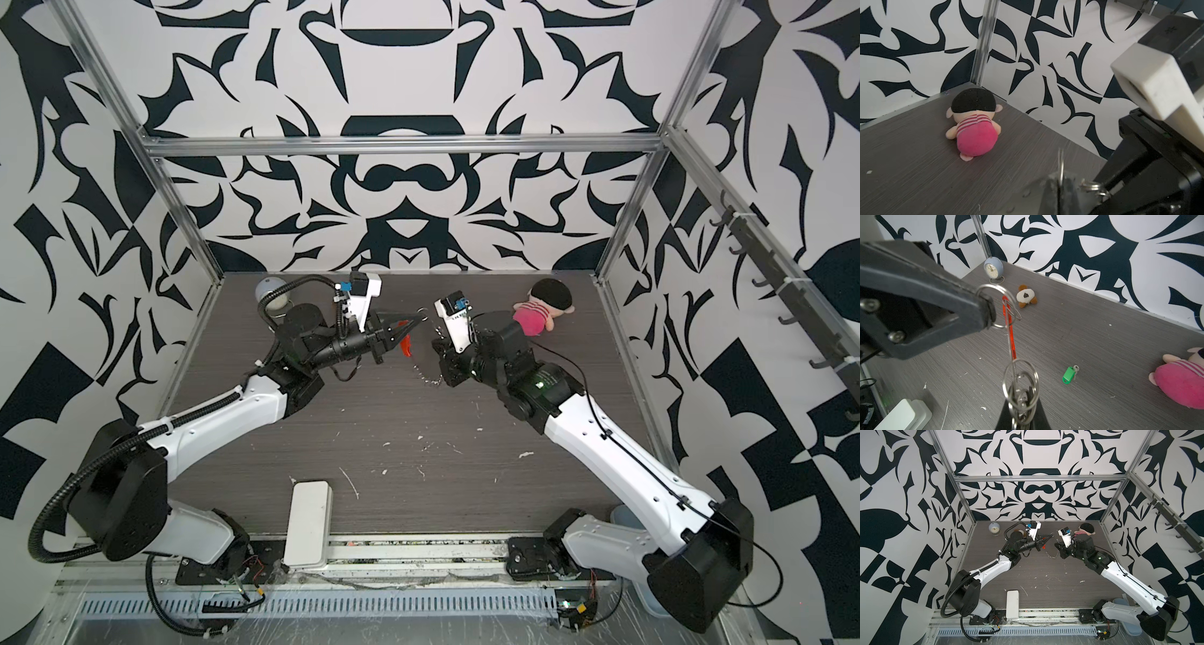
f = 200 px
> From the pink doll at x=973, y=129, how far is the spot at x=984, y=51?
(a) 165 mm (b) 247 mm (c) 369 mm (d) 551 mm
c
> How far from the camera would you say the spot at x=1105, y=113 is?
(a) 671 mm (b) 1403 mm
a
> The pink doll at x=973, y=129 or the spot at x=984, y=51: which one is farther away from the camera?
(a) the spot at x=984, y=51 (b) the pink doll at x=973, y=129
a
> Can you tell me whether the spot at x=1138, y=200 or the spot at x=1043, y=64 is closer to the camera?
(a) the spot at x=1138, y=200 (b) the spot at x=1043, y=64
a
